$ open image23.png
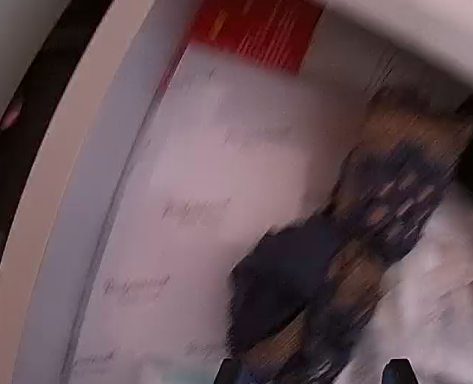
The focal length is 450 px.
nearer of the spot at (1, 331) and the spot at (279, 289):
The spot at (1, 331).
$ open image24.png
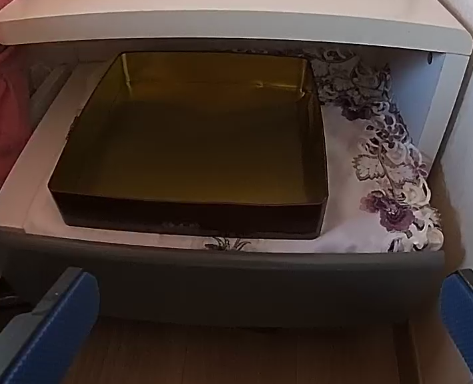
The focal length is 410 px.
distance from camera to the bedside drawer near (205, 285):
447 millimeters.
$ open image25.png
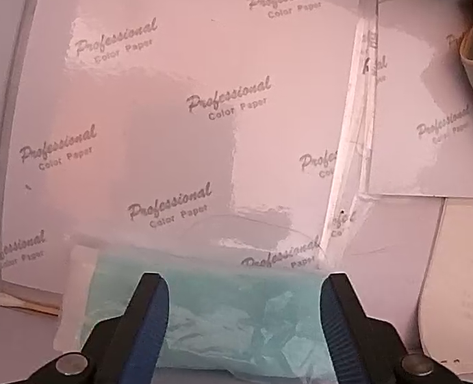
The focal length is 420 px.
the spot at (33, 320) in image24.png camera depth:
82 millimeters.
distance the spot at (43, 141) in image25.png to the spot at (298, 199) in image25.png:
111 millimeters.
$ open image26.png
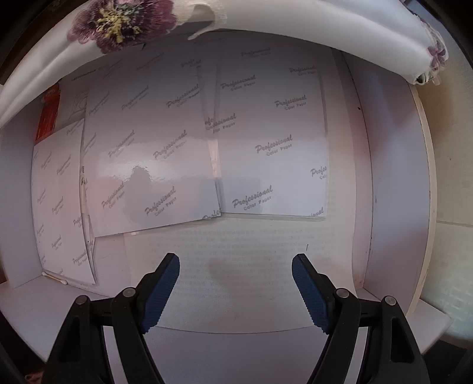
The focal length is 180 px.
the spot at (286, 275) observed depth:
161 millimeters.
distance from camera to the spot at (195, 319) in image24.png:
508 millimeters.
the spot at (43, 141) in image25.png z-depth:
160 millimeters.
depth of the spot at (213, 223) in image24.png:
424 millimeters.
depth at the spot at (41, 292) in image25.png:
168 millimeters.
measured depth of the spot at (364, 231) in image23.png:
195 millimeters.
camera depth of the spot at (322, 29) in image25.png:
173 millimeters.
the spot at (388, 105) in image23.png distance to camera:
202 millimeters.
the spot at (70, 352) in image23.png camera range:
245 millimeters.
